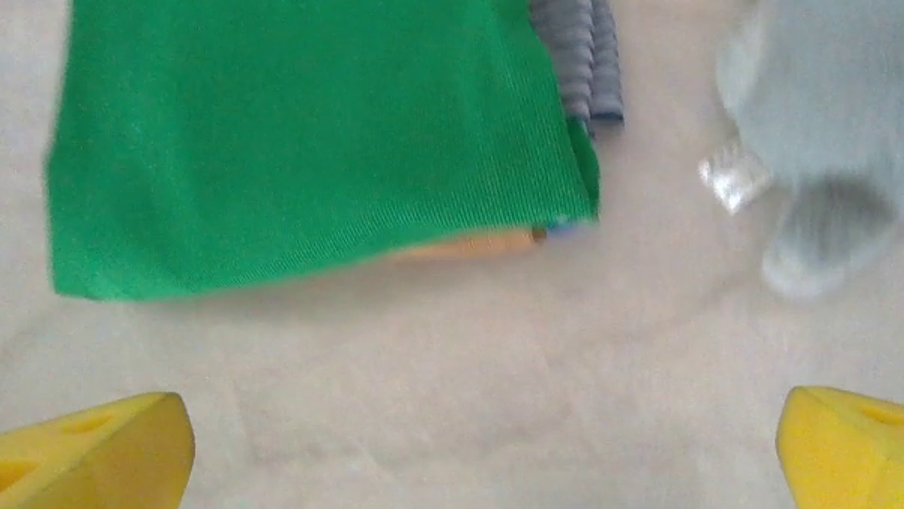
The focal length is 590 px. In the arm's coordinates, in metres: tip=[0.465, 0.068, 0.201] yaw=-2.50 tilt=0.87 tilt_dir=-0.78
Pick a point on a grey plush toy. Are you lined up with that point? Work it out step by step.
Grey plush toy: at (856, 65)
Where the gripper would land if lowered vertically: (554, 438)
Gap right in the image ≈ 0.117 m
Gap up in the image ≈ 0.120 m
Image right, in the arm's axes = (cos(yaw), sin(yaw)) = (cos(-2.50), sin(-2.50)) = (-0.801, -0.598)
Image up, in the arm's axes = (-sin(yaw), cos(yaw)) = (0.598, -0.801)
Move = gap right × image right + gap up × image up = 0.117 × (-0.801, -0.598) + 0.120 × (0.598, -0.801) = (-0.022, -0.166) m
New position = tip + move = (0.465, 0.068) + (-0.022, -0.166) = (0.443, -0.098) m
Length of the move = √((-0.022)² + (-0.166)²) = 0.167 m
Lined up (within 0.02 m)? 0.167 ≥ 0.02, so no
